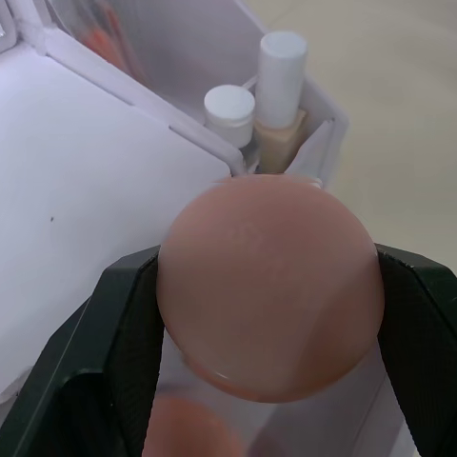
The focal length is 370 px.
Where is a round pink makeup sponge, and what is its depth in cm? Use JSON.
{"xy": [270, 288], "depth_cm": 7.8}
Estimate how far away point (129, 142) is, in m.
0.144
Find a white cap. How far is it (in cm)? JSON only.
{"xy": [283, 56], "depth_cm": 18.7}
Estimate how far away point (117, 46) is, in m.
0.230
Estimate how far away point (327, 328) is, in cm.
7.6
